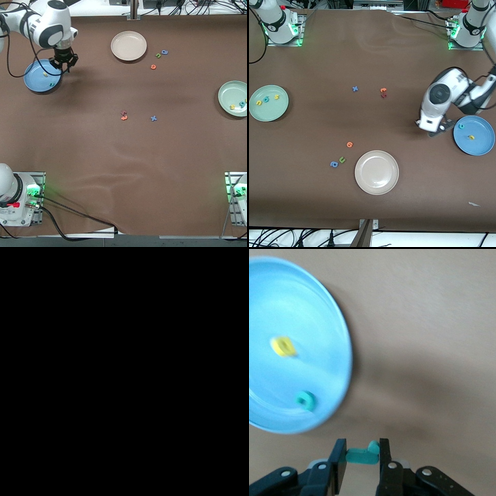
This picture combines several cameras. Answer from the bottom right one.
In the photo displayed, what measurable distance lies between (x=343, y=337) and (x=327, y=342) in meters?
0.024

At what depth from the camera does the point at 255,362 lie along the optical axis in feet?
0.851

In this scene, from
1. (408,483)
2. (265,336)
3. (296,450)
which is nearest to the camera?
(408,483)

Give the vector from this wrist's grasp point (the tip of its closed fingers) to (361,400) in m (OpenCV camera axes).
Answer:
(-0.004, -0.030, 0.076)

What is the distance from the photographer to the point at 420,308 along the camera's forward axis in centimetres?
20.4

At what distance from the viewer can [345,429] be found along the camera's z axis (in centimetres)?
25.2

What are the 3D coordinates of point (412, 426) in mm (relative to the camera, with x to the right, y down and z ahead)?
(47, 64, 232)

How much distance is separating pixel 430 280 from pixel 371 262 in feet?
0.206

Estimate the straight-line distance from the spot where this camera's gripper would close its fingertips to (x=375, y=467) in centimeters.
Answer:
10.5

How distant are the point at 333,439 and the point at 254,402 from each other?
0.382 ft

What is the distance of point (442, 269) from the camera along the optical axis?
0.193m

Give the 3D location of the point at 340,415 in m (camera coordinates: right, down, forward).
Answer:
(-0.040, 0.055, 0.250)

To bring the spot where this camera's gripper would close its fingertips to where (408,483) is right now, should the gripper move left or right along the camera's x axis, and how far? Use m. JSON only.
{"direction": "right", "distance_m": 0.028}

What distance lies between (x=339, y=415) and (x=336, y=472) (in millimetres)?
128

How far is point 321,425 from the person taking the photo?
0.259 metres

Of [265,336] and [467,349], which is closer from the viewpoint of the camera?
[467,349]

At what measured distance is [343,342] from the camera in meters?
0.220

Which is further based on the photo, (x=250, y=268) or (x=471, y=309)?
(x=250, y=268)

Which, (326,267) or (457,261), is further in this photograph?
(326,267)

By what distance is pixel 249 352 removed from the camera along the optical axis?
0.258 m

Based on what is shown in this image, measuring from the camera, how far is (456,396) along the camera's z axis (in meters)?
0.214

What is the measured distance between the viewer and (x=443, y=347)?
0.680ft

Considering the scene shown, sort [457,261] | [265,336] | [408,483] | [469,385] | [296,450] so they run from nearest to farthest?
[408,483] → [457,261] → [469,385] → [265,336] → [296,450]

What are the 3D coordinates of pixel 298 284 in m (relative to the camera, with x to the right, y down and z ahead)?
(-0.083, -0.098, 0.224)

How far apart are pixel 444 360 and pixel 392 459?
0.406 feet

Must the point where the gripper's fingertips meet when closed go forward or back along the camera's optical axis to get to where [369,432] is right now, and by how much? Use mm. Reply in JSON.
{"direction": "forward", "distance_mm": 82}

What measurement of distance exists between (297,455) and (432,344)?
0.763ft
